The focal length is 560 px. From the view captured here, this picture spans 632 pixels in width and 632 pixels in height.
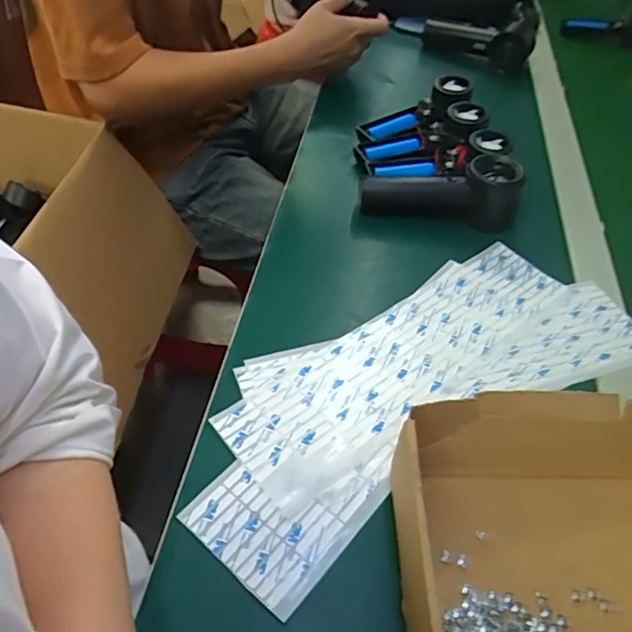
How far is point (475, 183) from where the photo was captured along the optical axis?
559mm

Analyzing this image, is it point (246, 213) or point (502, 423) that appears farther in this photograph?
point (246, 213)

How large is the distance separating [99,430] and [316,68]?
58.4cm

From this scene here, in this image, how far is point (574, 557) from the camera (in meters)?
0.355

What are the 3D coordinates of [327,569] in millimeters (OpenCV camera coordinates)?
(7, 157, 347)

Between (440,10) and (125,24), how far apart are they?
22.06 inches

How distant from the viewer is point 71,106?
32.98 inches

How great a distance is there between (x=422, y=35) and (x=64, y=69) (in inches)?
21.59

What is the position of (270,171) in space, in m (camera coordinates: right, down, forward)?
(-0.078, -0.248, 0.962)

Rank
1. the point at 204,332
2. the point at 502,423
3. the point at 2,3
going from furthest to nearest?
1. the point at 204,332
2. the point at 2,3
3. the point at 502,423

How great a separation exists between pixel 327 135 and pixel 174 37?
0.784 feet

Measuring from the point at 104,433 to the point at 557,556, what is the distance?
11.65 inches

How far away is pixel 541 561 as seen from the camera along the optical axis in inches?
13.80

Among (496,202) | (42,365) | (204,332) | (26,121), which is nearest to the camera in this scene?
(42,365)

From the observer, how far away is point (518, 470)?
391mm

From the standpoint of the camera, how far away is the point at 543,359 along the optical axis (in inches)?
18.56

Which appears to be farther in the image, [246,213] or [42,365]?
[246,213]

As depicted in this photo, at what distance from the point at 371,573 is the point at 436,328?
21.3 centimetres

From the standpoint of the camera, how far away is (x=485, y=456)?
38.6cm

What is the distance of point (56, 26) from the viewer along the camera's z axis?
0.675 meters

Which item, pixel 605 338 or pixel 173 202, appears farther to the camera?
pixel 173 202

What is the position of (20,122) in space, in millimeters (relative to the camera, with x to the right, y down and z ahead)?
(-436, -285, 829)

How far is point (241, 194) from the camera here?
0.879m
